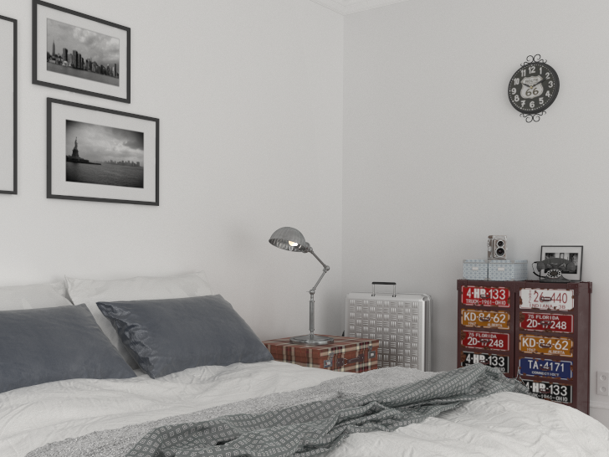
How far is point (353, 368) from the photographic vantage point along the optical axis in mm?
4454

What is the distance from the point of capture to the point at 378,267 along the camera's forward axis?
17.9ft

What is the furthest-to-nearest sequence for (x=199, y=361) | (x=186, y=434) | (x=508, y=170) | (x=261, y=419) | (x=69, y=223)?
(x=508, y=170)
(x=69, y=223)
(x=199, y=361)
(x=261, y=419)
(x=186, y=434)

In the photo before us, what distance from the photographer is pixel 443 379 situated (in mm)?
3036

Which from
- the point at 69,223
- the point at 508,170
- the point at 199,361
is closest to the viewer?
the point at 199,361

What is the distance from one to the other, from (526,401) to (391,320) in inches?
85.4

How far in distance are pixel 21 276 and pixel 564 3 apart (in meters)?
3.59

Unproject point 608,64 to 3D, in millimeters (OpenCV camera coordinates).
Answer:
(1815, -974, 4560)

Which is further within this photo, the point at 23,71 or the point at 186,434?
the point at 23,71

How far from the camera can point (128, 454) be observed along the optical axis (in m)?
1.86

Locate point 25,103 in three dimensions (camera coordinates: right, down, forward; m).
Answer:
(-1.32, -0.59, 3.49)

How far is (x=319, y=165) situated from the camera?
543 cm

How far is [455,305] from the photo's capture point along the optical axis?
5.09m

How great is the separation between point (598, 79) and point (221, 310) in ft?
8.83

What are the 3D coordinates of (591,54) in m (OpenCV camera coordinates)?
(1.73, -1.05, 4.62)

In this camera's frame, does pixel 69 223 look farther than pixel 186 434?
Yes

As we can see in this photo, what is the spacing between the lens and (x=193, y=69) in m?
4.40

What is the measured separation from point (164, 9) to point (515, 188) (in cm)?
245

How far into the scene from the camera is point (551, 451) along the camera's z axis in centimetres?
244

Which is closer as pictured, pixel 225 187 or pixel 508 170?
pixel 225 187

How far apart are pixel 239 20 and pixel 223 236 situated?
1.37 meters

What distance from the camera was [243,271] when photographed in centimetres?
473

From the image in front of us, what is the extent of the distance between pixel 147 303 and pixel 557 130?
2.80 m
